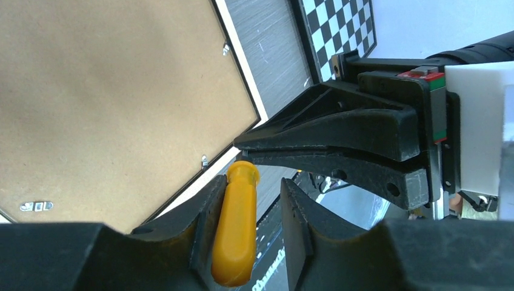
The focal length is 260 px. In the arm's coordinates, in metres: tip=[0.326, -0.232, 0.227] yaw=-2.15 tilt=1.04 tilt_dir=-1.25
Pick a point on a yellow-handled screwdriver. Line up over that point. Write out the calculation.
Yellow-handled screwdriver: at (234, 239)
Spot straight below the gripper: (122, 146)
Offset right in the image ≈ -0.044 m, ignoring height (the point only appears right of the landing spot because of the viewpoint)
Offset up in the image ≈ -0.009 m
Image right, in the arm's axes = (cos(yaw), sin(yaw)) = (cos(-2.15), sin(-2.15)) = (-0.547, -0.837)
Image up, in the arm's axes = (-sin(yaw), cos(yaw)) = (0.837, -0.547)
Move = offset right × image right + offset up × image up = -0.044 × (-0.547, -0.837) + (-0.009) × (0.837, -0.547) = (0.017, 0.042) m
Goal = tip + move = (0.326, -0.232) + (0.017, 0.042) = (0.343, -0.190) m
Distance to move = √(0.017² + 0.042²) = 0.045 m
Already lined up (within 0.02 m)? 0.045 ≥ 0.02, so no
